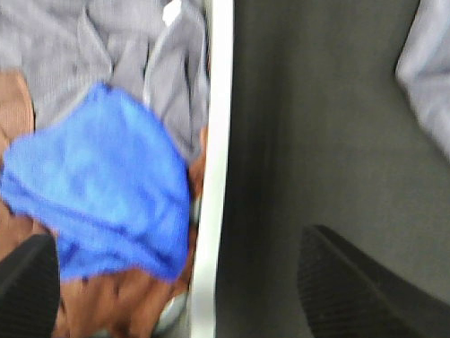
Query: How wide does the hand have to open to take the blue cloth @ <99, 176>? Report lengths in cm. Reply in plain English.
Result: To fit around the blue cloth @ <99, 176>, the fingers should spread 10.9 cm.
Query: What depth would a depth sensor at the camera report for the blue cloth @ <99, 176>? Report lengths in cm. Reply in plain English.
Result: Measured from the camera, the blue cloth @ <99, 176> is 33.5 cm away.
